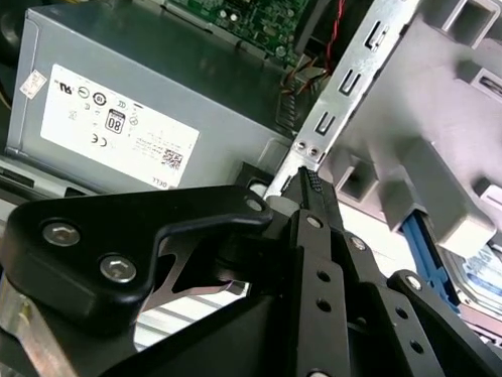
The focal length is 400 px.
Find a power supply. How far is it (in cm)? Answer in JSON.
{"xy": [142, 113], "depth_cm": 20.5}
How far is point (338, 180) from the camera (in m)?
0.35
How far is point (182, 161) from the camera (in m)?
0.22
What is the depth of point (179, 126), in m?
0.21
